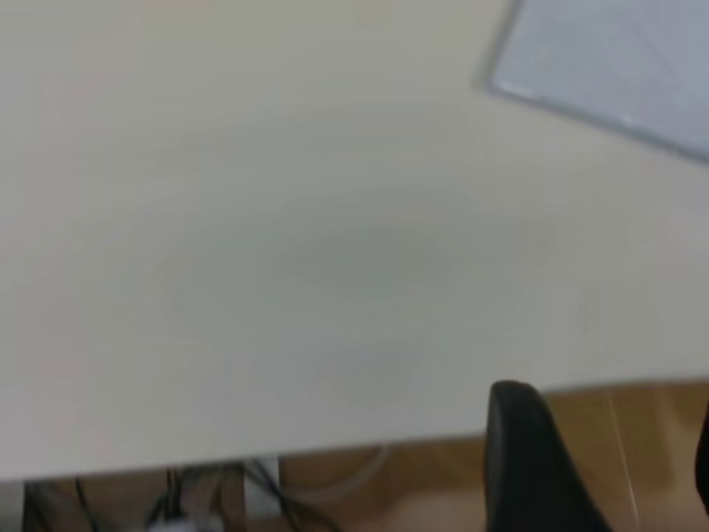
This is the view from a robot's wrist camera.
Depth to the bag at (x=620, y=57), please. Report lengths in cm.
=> about 53.9 cm
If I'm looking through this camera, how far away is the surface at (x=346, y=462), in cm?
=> about 125.1 cm
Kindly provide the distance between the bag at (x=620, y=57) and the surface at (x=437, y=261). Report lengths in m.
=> about 0.224 m
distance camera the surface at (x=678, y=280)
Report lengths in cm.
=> about 48.3 cm
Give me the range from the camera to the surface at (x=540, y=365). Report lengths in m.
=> about 0.466 m
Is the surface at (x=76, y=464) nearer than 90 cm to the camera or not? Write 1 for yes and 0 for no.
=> 1
